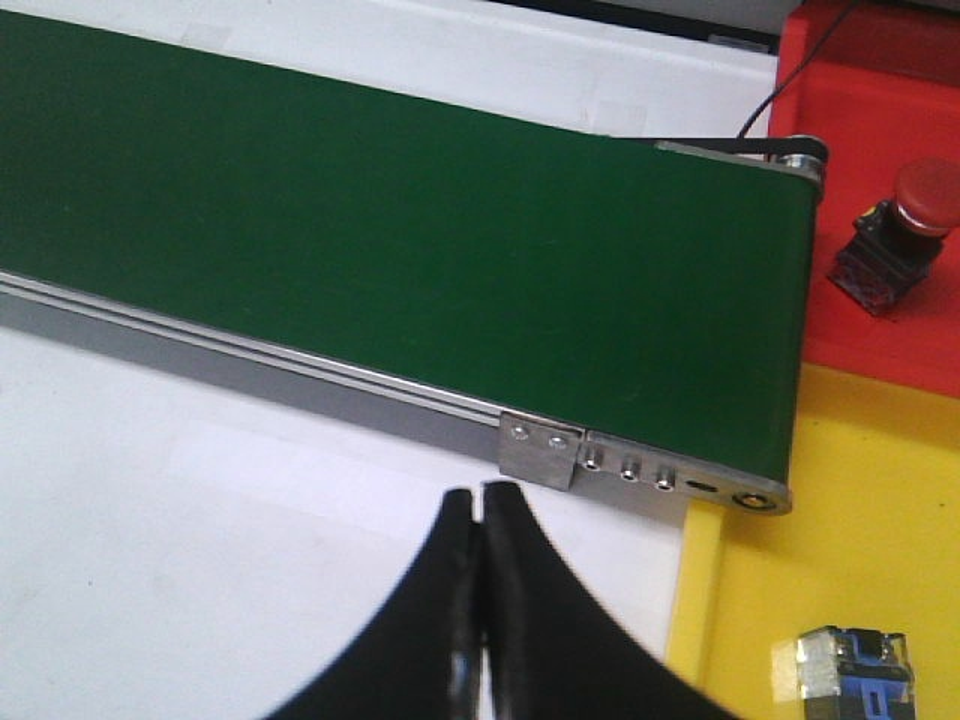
<question>Give me the in-plane correction for aiming the gripper at the yellow tray at pixel [864, 555]. Report lengths in meters.</question>
<answer>right by 0.17 and down by 0.13</answer>
<question>Give me the in-plane correction for aiming the gripper at the red tray at pixel [878, 93]. Report lengths in meters.</question>
<answer>right by 0.24 and up by 0.06</answer>
<question>If the end effector travels 0.2 metres straight along where it's pointed, does it stop short of the red tray at pixel [878, 93]?</question>
<answer>yes</answer>
<question>How much more forward travel do the fingers need to be level with the yellow tray at pixel [864, 555]? Report lengths in meters.</question>
<answer>0.17</answer>
